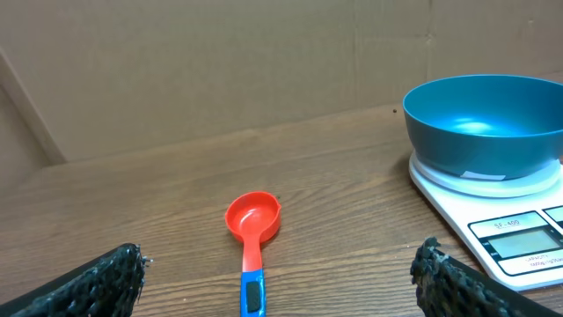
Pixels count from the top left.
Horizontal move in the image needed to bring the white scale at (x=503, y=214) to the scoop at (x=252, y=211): left.
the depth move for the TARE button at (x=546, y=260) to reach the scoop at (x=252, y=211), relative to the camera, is farther
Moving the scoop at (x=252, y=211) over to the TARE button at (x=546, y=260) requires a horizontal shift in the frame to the right.
